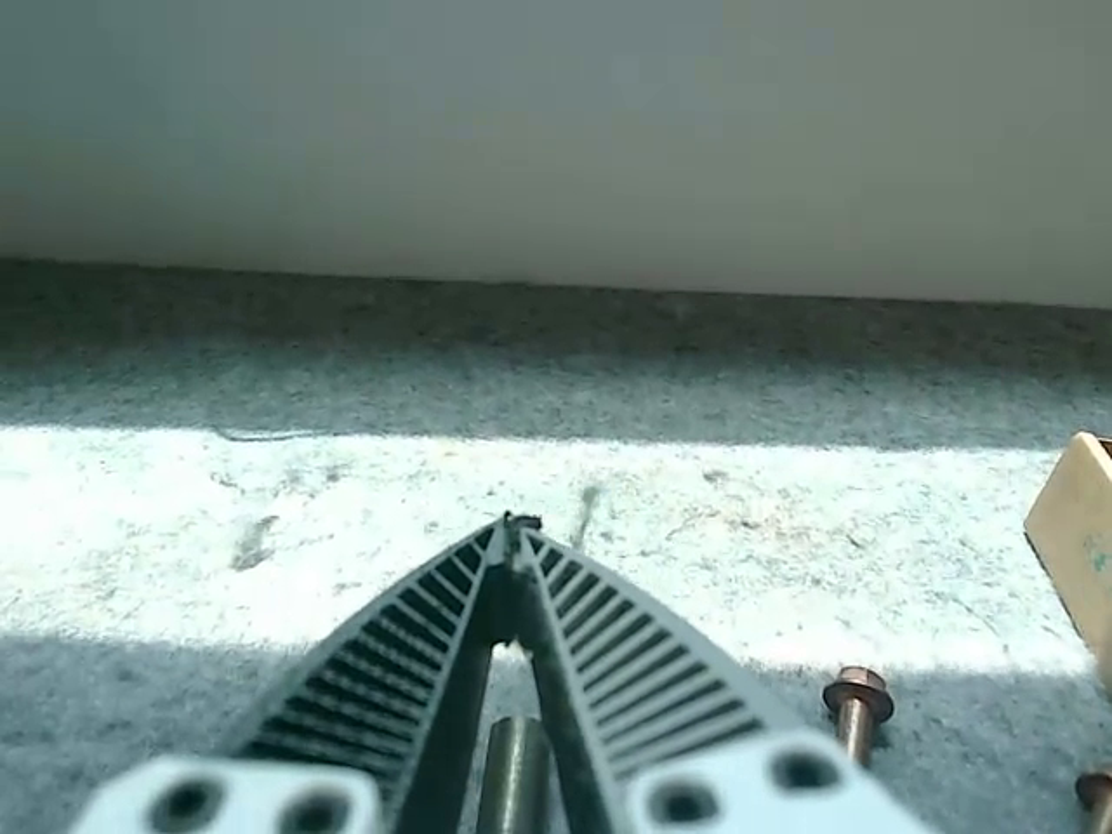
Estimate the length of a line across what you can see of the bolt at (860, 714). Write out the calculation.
True size: about 1.8 cm
Edges: (838, 723), (891, 702)
Size in the image = sqrt((891 - 838)^2 + (723 - 702)^2) = 57 px
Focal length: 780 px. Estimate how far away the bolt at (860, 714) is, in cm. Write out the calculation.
Distance = focal length * true size / size in the image = 780 * 1.8 / 57 = 24.6 cm
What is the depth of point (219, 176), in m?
0.424
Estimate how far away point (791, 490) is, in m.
0.337
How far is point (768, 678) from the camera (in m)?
0.258
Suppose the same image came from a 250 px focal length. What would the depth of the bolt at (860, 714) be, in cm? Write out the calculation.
Distance = focal length * true size / size in the image = 250 * 1.8 / 57 = 7.9 cm
